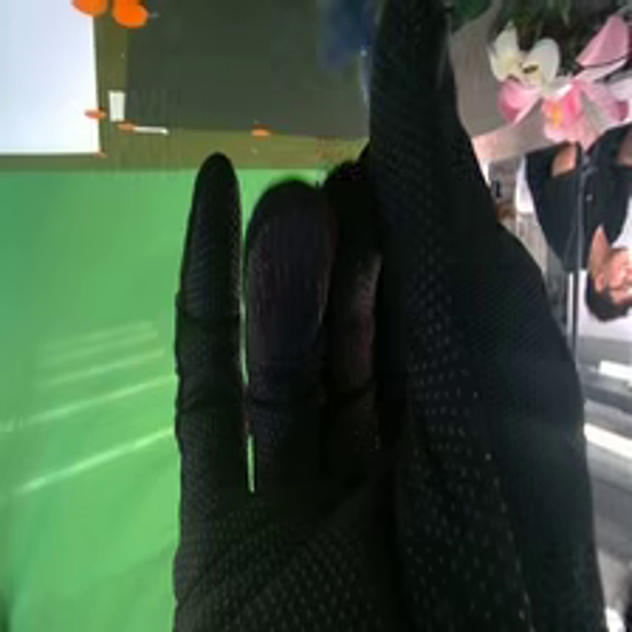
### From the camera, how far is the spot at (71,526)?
The depth of the spot at (71,526) is 97.0 centimeters.

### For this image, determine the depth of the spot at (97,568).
The spot at (97,568) appears at a camera distance of 98.5 centimeters.

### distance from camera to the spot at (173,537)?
The spot at (173,537) is at a depth of 106.2 centimeters.

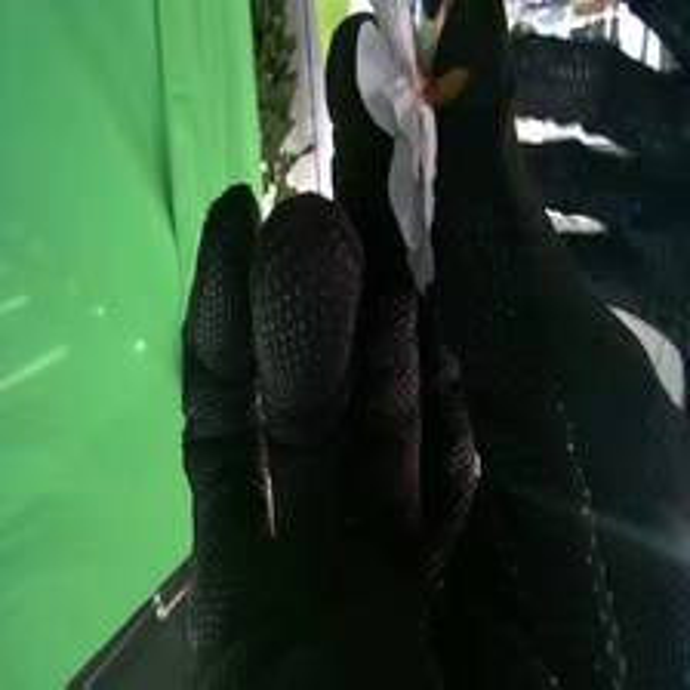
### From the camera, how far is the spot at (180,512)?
The depth of the spot at (180,512) is 119.4 centimeters.

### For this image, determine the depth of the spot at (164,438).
The spot at (164,438) appears at a camera distance of 112.6 centimeters.

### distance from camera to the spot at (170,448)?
The spot at (170,448) is at a depth of 114.5 centimeters.

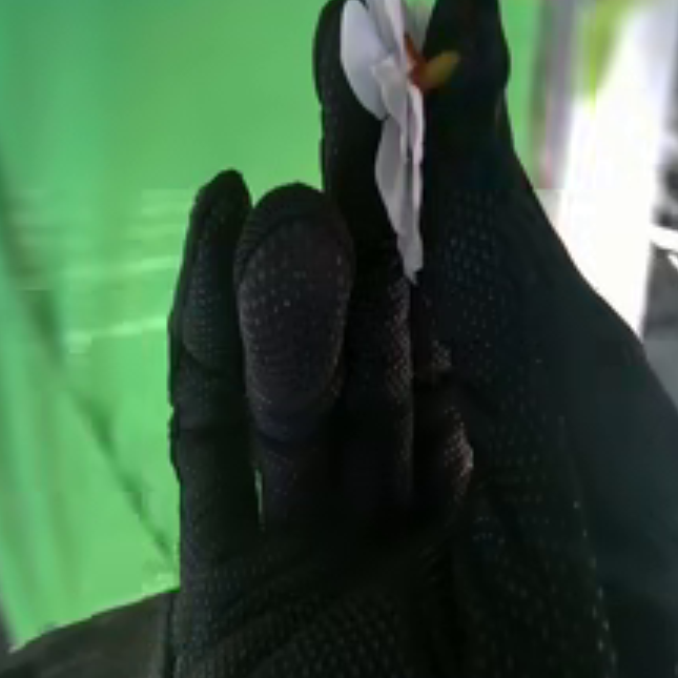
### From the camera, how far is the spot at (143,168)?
The depth of the spot at (143,168) is 106.1 centimeters.

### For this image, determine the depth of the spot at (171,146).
The spot at (171,146) appears at a camera distance of 105.8 centimeters.

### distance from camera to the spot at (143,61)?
The spot at (143,61) is at a depth of 102.4 centimeters.

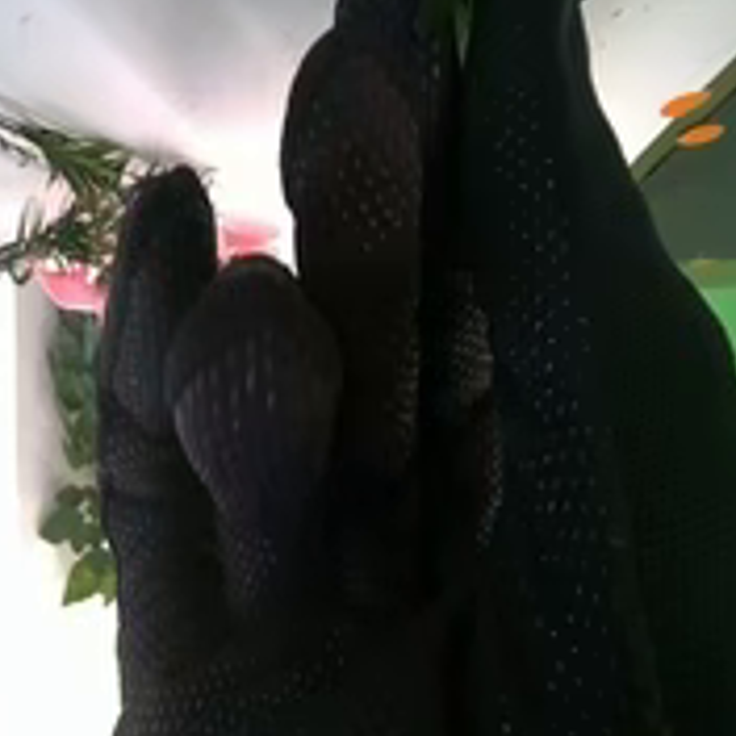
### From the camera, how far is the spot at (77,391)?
The depth of the spot at (77,391) is 278.4 centimeters.

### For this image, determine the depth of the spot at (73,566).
The spot at (73,566) appears at a camera distance of 277.0 centimeters.

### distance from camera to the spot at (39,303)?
The spot at (39,303) is at a depth of 264.8 centimeters.

